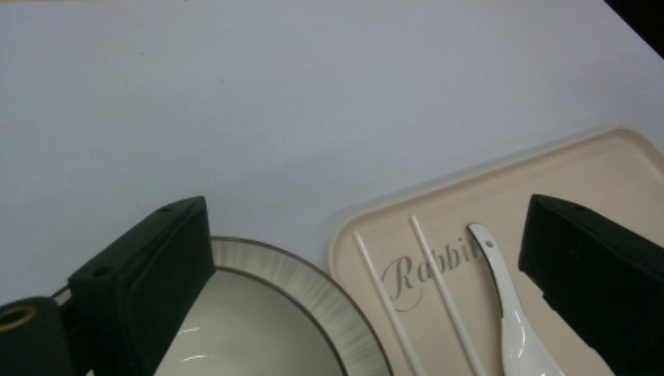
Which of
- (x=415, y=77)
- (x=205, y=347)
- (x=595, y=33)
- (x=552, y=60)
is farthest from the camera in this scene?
(x=595, y=33)

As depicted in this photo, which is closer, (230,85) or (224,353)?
(224,353)

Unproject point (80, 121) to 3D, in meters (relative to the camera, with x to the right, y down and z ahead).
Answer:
(-0.166, -0.044, 0.222)

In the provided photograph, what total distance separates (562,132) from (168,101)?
1.209 feet

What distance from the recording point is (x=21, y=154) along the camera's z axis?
0.668 ft

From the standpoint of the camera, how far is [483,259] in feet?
0.808

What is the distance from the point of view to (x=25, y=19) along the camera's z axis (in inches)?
9.74

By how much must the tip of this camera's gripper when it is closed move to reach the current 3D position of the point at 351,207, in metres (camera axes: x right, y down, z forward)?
(0.004, 0.006, 0.129)

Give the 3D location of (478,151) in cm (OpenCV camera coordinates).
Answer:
(13.0, -3.3, 30.1)

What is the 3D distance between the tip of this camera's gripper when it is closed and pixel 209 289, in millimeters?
111

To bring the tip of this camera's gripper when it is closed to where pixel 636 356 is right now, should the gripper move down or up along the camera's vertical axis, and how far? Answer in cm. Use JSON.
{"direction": "down", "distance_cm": 2.4}

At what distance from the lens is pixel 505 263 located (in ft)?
0.771

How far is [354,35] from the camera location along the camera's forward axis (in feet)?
1.091

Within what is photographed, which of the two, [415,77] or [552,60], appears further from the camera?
[552,60]

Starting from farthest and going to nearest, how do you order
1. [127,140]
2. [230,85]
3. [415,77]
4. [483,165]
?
[415,77] > [483,165] > [230,85] > [127,140]

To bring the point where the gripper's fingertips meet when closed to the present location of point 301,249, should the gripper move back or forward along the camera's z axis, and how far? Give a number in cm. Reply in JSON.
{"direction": "forward", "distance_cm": 10.6}

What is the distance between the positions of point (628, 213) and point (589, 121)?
0.111 meters

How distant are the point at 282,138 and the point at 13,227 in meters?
0.166

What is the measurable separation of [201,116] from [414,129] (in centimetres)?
17.3

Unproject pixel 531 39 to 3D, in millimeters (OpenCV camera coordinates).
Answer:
(244, -182, 414)

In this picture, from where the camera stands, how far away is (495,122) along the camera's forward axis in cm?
32.5

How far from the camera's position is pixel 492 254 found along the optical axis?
0.236 m

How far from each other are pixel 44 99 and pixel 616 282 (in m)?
0.302

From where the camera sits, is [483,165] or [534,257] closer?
[534,257]

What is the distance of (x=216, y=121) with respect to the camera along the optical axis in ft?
0.814

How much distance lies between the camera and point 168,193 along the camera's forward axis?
0.215 meters

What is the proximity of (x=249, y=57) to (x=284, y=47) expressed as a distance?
0.034m
